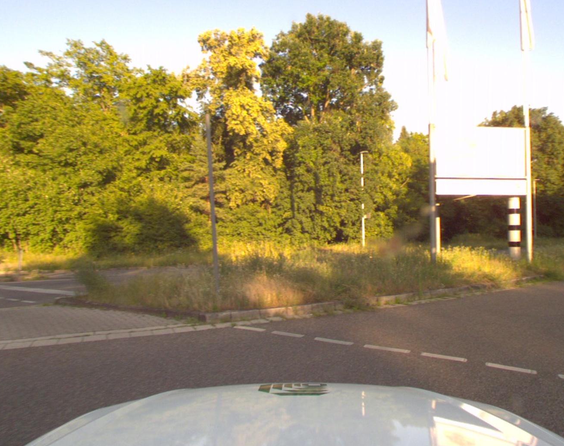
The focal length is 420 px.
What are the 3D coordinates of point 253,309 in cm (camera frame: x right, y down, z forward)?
(-48, 144, 704)

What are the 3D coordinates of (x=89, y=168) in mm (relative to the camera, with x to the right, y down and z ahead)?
(-13039, -3668, 28580)

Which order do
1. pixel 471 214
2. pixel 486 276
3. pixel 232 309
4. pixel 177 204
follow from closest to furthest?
1. pixel 232 309
2. pixel 486 276
3. pixel 177 204
4. pixel 471 214

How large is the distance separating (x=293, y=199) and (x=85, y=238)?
15528 mm

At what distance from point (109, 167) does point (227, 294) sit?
82.9 feet

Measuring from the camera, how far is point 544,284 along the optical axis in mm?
10905

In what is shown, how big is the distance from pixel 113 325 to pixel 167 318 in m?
0.84

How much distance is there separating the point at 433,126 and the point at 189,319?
380 inches

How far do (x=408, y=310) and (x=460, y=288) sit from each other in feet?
8.53

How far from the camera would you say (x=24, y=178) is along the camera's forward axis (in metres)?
27.0

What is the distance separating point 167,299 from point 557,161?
79749 millimetres

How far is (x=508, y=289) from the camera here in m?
10.0

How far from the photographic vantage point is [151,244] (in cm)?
2857

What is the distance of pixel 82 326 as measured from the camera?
646 cm

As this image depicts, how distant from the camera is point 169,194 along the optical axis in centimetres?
3101

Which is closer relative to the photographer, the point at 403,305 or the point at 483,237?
the point at 403,305

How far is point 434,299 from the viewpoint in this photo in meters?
8.67

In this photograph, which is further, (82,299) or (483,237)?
(483,237)

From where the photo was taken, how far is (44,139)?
108ft

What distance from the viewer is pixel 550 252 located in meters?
15.8

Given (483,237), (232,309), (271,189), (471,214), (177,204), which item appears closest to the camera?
(232,309)

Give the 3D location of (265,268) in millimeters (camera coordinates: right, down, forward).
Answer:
(-361, 986, 9278)

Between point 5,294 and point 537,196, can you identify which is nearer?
point 5,294
